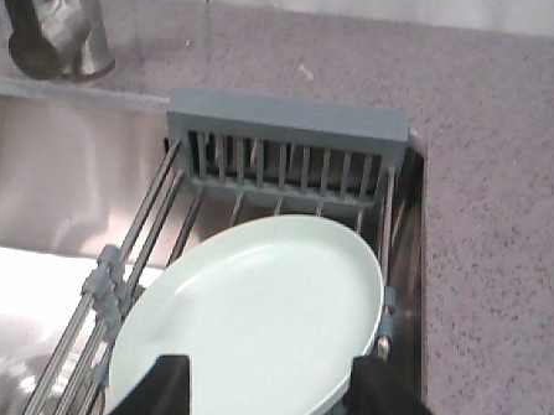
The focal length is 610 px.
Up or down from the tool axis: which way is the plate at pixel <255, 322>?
down
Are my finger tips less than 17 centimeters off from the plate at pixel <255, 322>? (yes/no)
no
